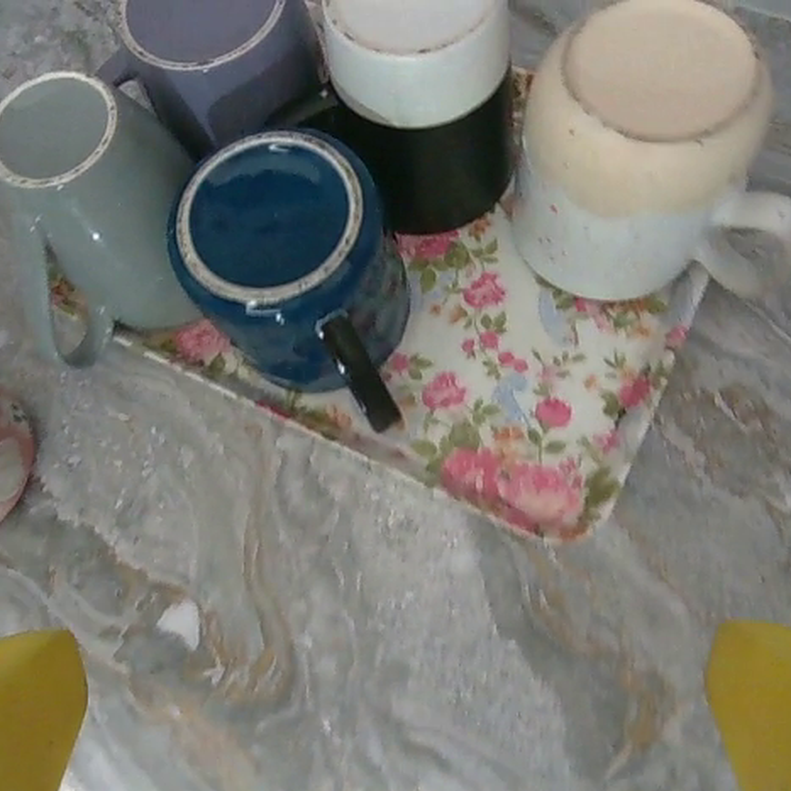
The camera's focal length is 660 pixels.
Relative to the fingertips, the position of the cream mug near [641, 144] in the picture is higher.
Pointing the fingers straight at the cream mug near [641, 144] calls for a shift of 8.4 cm right and 5.8 cm up.
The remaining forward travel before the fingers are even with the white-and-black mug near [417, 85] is 20.1 cm.
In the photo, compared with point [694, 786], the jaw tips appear higher.
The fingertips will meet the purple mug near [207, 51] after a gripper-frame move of 7.3 cm left, 8.9 cm up and 23.2 cm forward.
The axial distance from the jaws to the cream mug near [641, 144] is 16.8 cm.
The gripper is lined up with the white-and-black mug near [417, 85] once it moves 1.0 cm right and 7.6 cm up.
